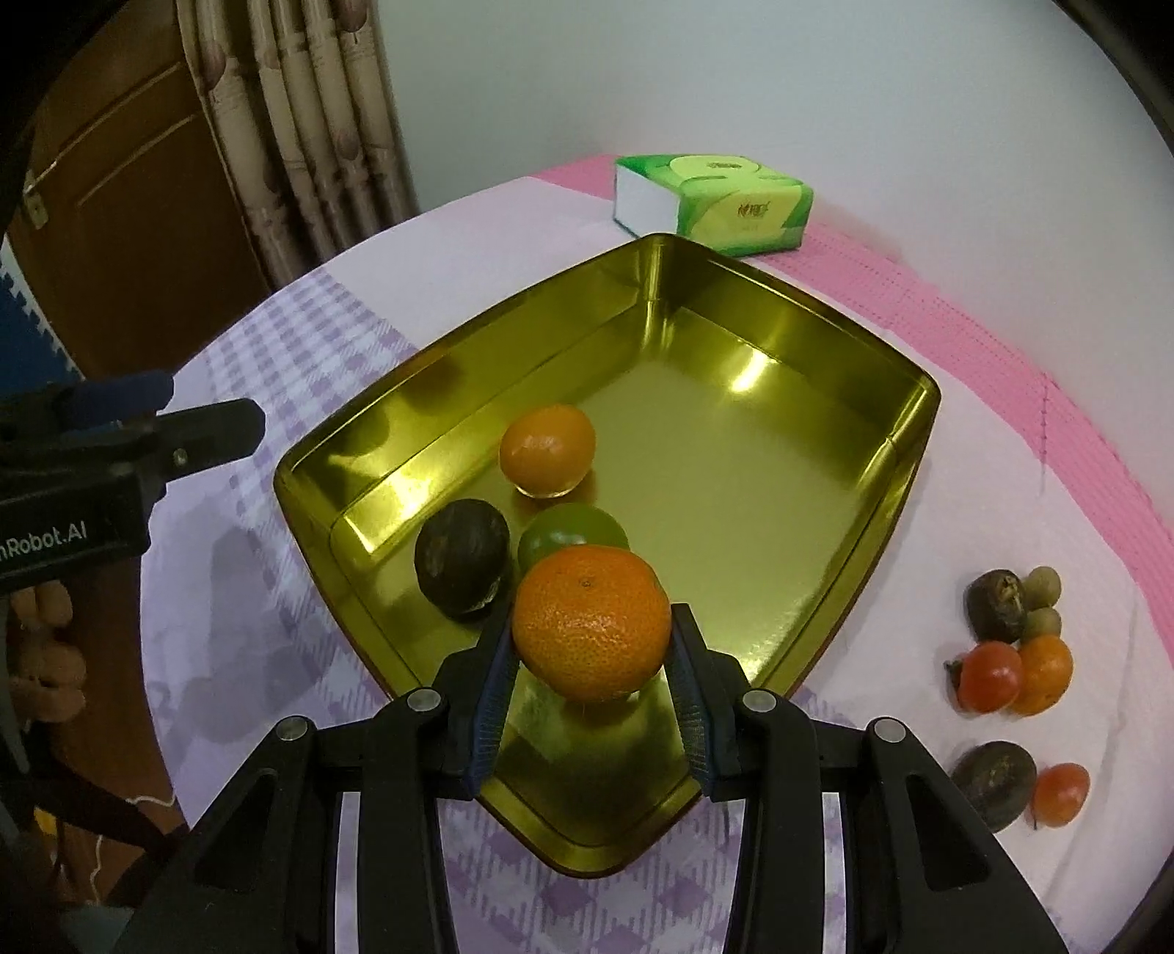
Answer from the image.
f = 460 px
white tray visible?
No.

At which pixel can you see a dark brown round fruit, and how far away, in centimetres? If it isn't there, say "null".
(461, 556), 14cm

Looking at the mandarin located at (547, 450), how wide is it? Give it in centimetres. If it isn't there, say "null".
4cm.

